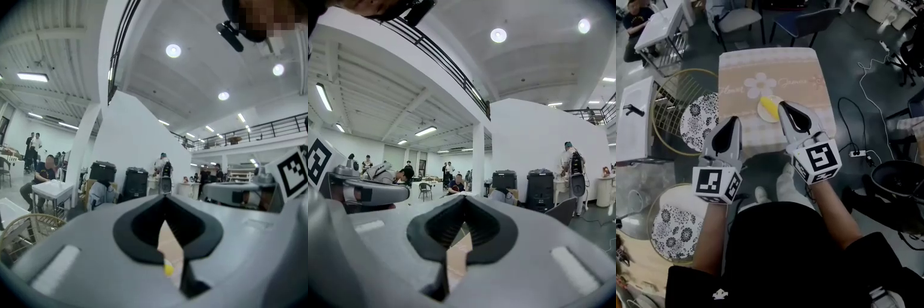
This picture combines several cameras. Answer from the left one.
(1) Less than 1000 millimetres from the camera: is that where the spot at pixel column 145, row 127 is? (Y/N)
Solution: N
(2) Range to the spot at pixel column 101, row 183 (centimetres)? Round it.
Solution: I'd say 138 centimetres.
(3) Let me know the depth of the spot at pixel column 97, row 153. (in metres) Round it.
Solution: Looks like 2.43 metres.
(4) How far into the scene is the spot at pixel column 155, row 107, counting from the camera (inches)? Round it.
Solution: Close to 257 inches.
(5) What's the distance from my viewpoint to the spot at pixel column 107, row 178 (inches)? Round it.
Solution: It's 75 inches away.
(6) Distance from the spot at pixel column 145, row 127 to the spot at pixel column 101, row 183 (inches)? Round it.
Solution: They're about 94 inches apart.
